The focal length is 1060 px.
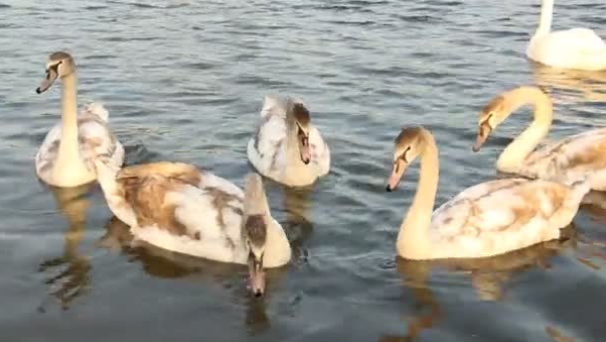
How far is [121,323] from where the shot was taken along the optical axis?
819cm

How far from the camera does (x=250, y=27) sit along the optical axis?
805 inches

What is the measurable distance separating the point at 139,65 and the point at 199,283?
8.91 metres

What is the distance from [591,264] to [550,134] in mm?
4577

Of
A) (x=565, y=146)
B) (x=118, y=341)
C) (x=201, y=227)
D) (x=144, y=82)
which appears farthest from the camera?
(x=144, y=82)

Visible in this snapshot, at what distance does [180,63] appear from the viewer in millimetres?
17468

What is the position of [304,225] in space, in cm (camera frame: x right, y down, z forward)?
(1, 53, 1038)

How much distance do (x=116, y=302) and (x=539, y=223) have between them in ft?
12.9

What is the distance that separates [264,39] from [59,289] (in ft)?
36.3

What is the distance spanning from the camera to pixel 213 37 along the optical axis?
64.3 ft

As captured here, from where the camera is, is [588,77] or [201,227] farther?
[588,77]

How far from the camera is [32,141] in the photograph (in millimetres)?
13000

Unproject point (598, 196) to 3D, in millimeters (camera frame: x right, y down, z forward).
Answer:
(3145, 268, 11297)

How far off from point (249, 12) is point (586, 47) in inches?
293

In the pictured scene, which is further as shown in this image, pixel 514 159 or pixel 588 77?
pixel 588 77

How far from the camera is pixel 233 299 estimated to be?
8.63 metres

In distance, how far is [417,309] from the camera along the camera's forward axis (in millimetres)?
8422

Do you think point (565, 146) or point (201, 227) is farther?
point (565, 146)

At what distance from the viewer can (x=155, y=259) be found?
376 inches

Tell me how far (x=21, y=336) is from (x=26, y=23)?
43.5ft

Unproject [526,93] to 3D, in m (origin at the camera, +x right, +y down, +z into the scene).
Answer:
(2.59, -0.90, 12.28)

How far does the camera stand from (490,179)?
11883 millimetres

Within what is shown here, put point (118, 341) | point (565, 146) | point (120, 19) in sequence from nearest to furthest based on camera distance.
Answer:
1. point (118, 341)
2. point (565, 146)
3. point (120, 19)
